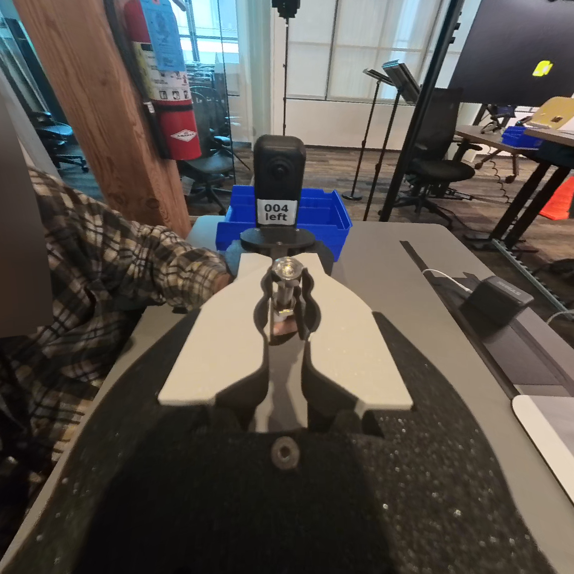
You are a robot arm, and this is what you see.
Tell me the distance from the viewpoint to the surface at (36, 429).

about 0.273 meters

Tell me the distance from the viewpoint to the surface at (47, 542).

about 0.041 meters

Tell me the distance from the viewpoint to the surface at (77, 409).

about 0.311 meters

Tell me the distance from the viewpoint to the surface at (233, 296).

about 0.101 meters

Tell me the distance from the viewpoint to the surface at (278, 329).

about 0.236 meters

Tell me the distance from the viewpoint to the surface at (381, 21).

about 3.655 meters

Estimate the camera's range to the surface at (401, 386).

about 0.067 meters

Straight-line distance, the surface at (278, 329) to the surface at (233, 296)?

about 0.141 meters

